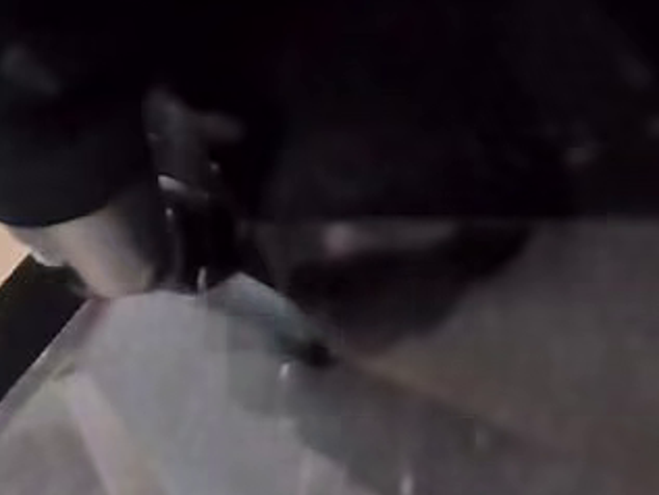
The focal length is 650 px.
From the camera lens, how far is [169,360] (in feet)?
0.418

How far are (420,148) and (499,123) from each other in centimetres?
1.4

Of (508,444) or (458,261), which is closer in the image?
(508,444)

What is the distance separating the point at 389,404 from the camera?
0.319ft

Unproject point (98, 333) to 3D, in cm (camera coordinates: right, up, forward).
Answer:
(-5.4, -2.0, 15.2)

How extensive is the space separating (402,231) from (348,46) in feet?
0.141

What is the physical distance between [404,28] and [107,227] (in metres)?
0.051

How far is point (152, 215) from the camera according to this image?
8.8 centimetres

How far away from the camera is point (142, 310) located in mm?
147

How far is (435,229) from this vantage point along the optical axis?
0.131 m

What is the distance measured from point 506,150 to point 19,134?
0.278ft

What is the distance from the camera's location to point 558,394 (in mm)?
93

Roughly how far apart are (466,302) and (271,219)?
40 mm

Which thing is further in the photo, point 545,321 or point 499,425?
point 545,321

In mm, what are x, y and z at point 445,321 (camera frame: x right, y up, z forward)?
(21, -14, 118)

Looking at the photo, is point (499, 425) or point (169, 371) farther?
point (169, 371)

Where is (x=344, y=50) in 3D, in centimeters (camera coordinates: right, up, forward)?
(0.2, 2.8, 9.7)

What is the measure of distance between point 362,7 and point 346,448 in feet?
0.202

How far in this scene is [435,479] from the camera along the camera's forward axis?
8.4 centimetres

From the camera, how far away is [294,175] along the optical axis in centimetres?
11.4

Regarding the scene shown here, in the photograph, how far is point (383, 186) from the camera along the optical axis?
0.122 m
